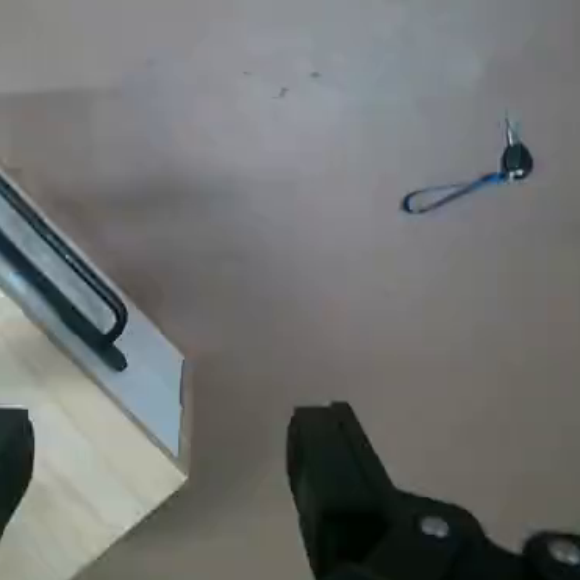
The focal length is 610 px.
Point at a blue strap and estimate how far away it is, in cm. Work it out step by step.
Position in the image: (452, 191)
Endpoints: (401, 208), (504, 174)
Apparent size = √((504 − 401)² + (208 − 174)²) = 108 px
Physical size ≈ 10.2 cm
Distance from the camera = focal length × physical size / apparent size = 610 × 10.2 / 108 = 57.6 cm
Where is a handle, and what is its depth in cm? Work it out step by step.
Position in the image: (97, 340)
Endpoints: (14, 267), (52, 230)
Apparent size = √((52 − 14)² + (267 − 230)²) = 53 px
Physical size ≈ 3.6 cm
Distance from the camera = focal length × physical size / apparent size = 610 × 3.6 / 53 = 41.4 cm
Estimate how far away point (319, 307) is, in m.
0.591
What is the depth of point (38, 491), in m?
0.391
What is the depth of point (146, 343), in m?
0.527
